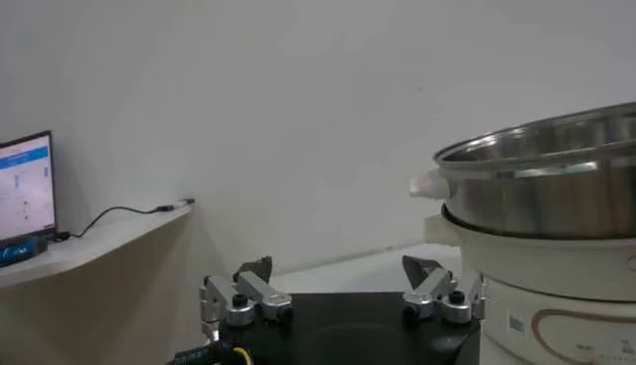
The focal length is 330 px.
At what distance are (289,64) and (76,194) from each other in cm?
61.7

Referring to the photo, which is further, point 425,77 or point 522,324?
point 425,77

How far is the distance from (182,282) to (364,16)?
73.5 cm

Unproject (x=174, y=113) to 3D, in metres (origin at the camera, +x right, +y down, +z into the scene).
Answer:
(-0.332, -0.163, 0.734)

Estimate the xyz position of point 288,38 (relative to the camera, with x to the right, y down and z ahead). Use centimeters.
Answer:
(-6.8, -30.8, 67.9)

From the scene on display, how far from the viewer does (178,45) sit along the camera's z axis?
0.71 metres

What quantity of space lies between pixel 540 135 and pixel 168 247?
78.7cm

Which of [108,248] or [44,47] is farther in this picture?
[44,47]

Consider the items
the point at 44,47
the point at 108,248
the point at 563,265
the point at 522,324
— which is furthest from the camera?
the point at 44,47

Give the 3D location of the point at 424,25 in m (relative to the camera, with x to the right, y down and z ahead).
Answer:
(0.207, -0.320, 0.648)

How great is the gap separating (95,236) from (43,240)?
0.259 feet

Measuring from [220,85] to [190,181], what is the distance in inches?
8.97

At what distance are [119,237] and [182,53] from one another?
41.3cm

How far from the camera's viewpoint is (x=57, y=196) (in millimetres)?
808

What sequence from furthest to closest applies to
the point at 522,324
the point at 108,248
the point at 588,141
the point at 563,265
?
the point at 108,248 → the point at 588,141 → the point at 522,324 → the point at 563,265

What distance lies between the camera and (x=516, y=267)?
304 mm

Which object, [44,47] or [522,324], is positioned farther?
[44,47]

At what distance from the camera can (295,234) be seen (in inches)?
29.42

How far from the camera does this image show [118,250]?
2.638 feet

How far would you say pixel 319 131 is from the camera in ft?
2.31

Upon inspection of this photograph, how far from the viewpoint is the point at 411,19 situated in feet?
2.13

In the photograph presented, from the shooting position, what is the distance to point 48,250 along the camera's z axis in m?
0.57

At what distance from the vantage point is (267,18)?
677mm
